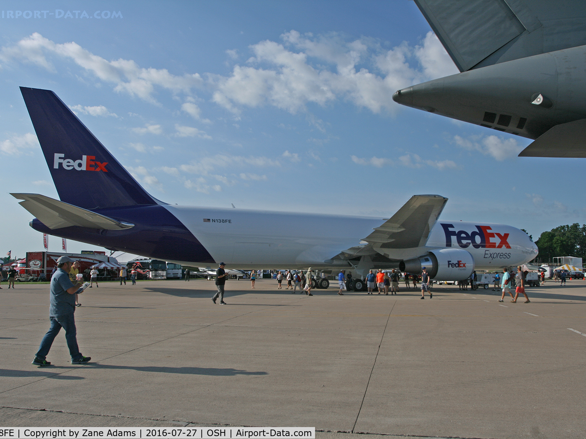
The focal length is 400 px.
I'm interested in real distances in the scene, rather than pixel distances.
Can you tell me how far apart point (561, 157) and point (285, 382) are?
392cm

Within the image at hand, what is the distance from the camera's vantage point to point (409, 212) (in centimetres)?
1710

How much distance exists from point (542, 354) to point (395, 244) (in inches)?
542

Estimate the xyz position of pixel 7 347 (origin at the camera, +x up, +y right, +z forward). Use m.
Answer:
(-1.90, -4.23, 6.10)

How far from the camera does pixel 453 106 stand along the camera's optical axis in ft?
13.0

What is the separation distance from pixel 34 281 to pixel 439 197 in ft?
124

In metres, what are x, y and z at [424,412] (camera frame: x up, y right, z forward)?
(-1.63, 1.11, 3.33)

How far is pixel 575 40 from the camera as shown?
12.7 ft

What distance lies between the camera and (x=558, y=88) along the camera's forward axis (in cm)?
370

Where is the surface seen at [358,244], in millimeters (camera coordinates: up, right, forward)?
(-1354, 3597, 21787)

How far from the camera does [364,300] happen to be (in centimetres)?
1500

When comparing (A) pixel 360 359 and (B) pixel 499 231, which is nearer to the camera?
(A) pixel 360 359

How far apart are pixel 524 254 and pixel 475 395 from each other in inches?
955

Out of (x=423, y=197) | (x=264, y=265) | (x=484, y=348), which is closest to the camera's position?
(x=484, y=348)

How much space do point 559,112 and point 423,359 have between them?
3417mm

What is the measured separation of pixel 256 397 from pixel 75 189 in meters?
16.9

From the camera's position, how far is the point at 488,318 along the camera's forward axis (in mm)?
9732

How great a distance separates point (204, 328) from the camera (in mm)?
8047

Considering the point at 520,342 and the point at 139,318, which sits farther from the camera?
the point at 139,318

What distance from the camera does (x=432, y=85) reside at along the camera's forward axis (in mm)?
3901

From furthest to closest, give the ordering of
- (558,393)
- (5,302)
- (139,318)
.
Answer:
(5,302) → (139,318) → (558,393)

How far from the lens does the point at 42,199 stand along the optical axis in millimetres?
14480

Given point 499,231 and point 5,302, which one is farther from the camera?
point 499,231
